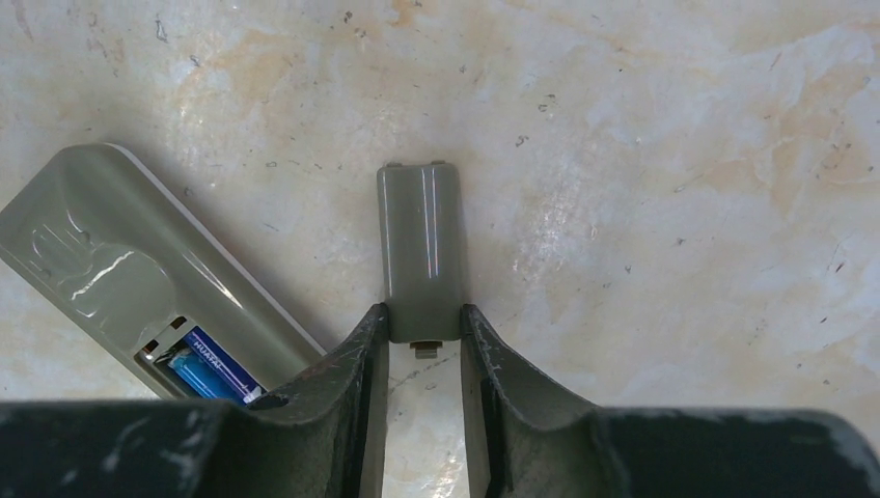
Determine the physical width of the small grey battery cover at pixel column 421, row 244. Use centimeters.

~2.4cm

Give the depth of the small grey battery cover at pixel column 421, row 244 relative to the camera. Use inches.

~5.4in

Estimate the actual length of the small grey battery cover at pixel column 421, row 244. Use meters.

~0.061m

